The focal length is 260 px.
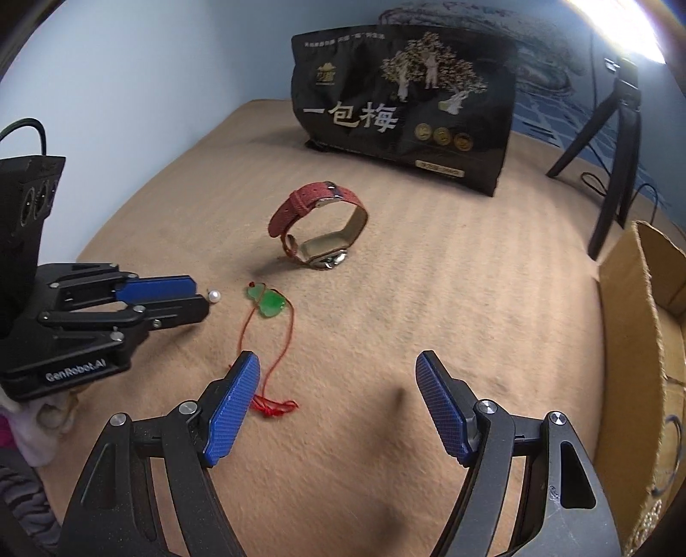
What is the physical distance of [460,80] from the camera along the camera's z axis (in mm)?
152

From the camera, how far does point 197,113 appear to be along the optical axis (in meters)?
0.366

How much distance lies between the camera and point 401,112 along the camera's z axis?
8.03 inches

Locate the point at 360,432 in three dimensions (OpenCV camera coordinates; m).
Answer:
(0.011, 0.074, 0.117)

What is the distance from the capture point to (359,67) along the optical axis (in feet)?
0.629

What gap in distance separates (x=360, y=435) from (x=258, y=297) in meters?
0.110

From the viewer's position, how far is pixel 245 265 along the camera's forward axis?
0.193m

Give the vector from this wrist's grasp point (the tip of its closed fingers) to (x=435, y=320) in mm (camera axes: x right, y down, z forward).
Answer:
(56, -16, 18)

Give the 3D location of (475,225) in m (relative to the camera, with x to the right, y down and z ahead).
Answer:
(0.110, -0.048, 0.187)

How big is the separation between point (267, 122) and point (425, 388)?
451mm

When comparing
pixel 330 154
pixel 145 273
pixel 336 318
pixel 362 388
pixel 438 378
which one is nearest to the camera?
pixel 438 378

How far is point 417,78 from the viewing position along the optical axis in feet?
0.563

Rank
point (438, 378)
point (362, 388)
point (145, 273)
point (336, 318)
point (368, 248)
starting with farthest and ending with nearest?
point (145, 273), point (368, 248), point (336, 318), point (362, 388), point (438, 378)

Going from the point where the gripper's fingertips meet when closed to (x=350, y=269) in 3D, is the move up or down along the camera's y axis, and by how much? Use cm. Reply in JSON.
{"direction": "up", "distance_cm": 4.7}

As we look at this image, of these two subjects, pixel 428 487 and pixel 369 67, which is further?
pixel 369 67

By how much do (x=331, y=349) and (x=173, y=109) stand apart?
1.586 ft

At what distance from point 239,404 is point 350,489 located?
2.77 inches

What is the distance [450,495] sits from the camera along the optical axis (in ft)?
0.293

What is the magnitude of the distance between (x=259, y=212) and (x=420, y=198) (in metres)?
0.145

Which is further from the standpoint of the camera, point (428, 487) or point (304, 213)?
point (304, 213)

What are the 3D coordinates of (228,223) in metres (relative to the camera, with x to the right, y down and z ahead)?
(-0.102, -0.057, 0.227)

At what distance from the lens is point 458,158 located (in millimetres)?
198

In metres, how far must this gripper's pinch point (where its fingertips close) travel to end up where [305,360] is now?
0.026

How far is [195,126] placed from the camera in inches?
14.88

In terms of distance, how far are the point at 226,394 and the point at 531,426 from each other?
10.7 cm

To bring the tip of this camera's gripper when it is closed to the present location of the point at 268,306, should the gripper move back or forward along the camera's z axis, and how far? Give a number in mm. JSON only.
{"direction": "forward", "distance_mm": 40}
